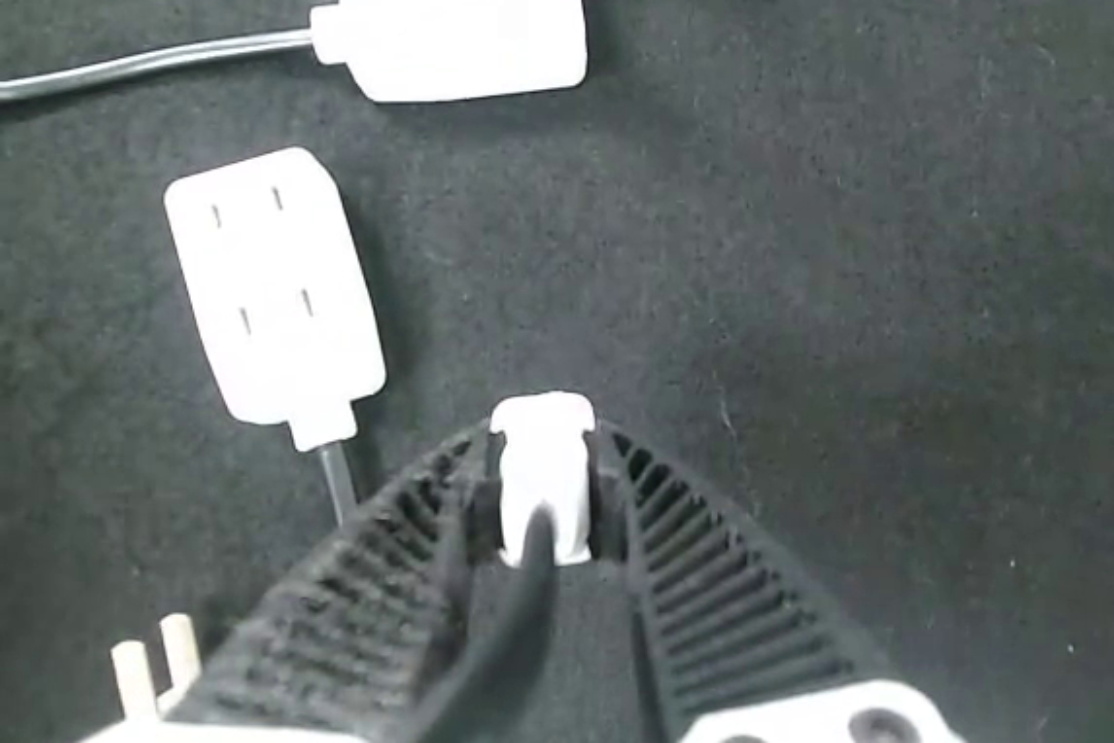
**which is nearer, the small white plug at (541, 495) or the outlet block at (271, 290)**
The small white plug is in front.

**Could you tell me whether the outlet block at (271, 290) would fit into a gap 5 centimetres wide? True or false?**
True.

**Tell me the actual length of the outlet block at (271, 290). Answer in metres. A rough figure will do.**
Roughly 0.06 metres at its longest.

